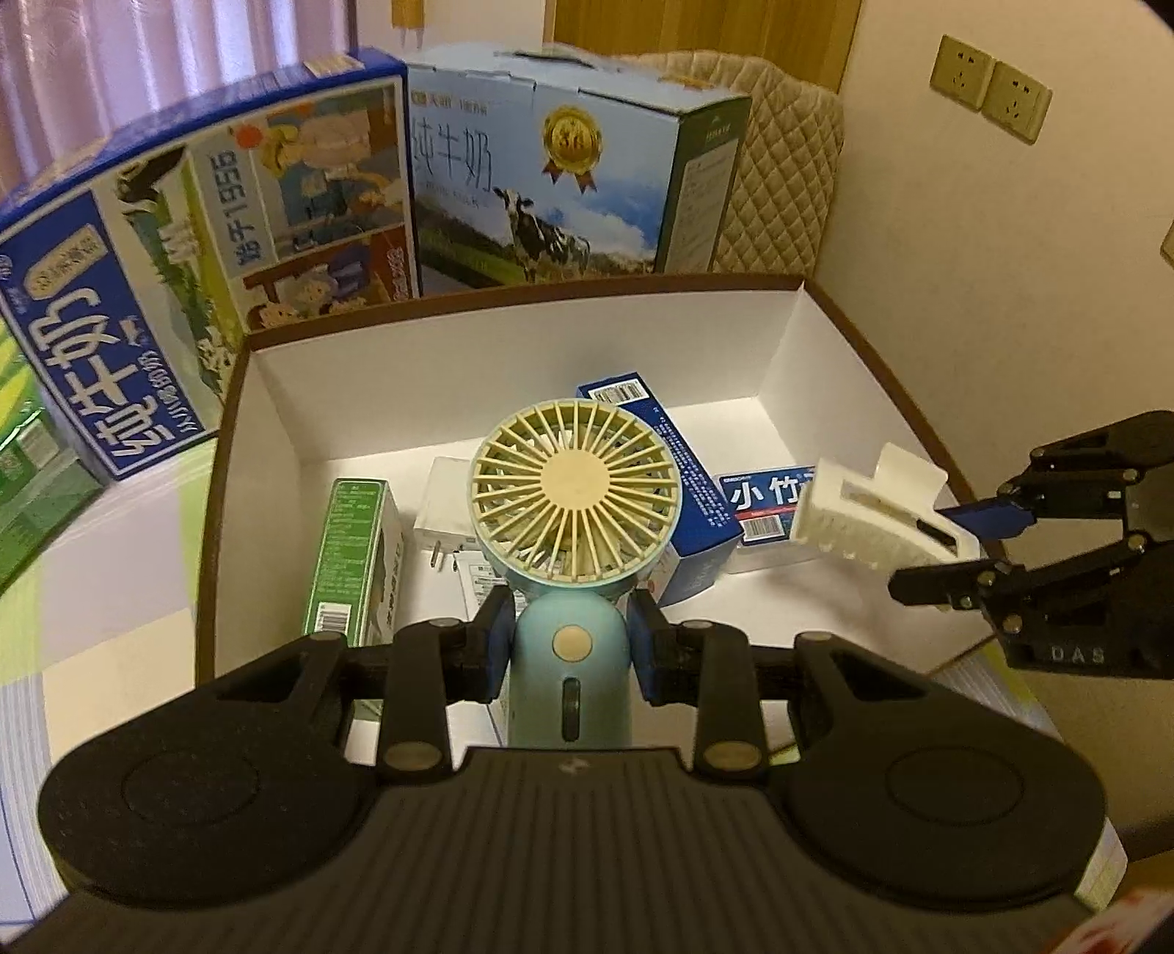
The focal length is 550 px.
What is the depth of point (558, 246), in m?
0.38
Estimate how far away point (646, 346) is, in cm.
33.4
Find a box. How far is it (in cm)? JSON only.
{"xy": [254, 203], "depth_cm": 24.6}
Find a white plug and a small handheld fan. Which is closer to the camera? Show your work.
White plug: at (442, 521), depth ≈ 29.5 cm
Small handheld fan: at (572, 485), depth ≈ 15.1 cm
Compare the depths: 15.1 < 29.5
Closer: small handheld fan
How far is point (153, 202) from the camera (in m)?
0.20
